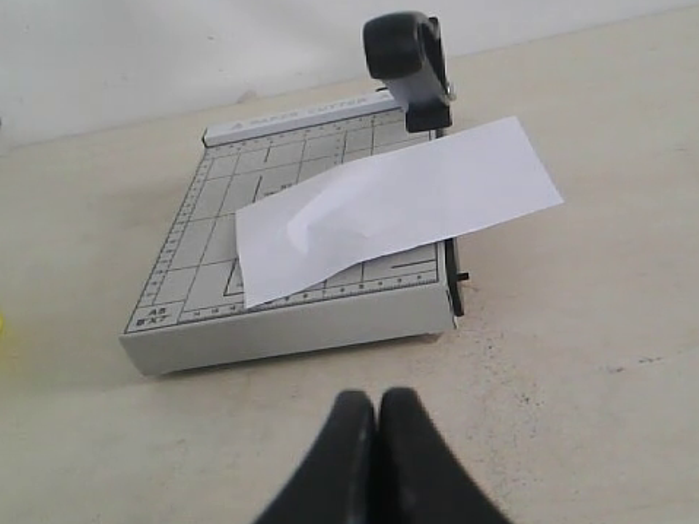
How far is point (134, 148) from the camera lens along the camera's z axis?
2.250 feet

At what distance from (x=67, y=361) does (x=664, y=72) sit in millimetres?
462

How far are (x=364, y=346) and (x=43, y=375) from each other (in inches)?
8.03

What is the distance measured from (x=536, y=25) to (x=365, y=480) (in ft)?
2.00

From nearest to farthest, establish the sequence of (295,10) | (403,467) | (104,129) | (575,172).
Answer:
1. (403,467)
2. (575,172)
3. (295,10)
4. (104,129)

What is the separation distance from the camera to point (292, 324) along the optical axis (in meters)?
0.38

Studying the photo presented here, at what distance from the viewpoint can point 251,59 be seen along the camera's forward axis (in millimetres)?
676

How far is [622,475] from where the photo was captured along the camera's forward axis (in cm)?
28.9

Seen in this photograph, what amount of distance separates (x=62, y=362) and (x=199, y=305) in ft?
0.39

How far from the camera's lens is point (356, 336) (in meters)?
0.38

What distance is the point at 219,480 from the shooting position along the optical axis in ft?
1.14

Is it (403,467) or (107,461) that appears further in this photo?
(107,461)

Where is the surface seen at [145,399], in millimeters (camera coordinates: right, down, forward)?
(-113, 76, 406)

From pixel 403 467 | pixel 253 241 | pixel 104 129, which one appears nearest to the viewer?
pixel 403 467

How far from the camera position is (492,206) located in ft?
1.22

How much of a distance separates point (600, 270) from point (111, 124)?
0.54 m

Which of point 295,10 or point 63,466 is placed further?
point 295,10

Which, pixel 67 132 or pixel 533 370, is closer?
pixel 533 370

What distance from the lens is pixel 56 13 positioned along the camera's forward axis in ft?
2.19

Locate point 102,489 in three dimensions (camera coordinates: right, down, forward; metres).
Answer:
(-0.121, 0.112, 0.363)

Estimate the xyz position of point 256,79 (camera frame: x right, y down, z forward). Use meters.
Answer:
(-0.089, -0.174, 0.689)

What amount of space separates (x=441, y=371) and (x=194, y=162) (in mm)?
352

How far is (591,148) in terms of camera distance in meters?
0.48
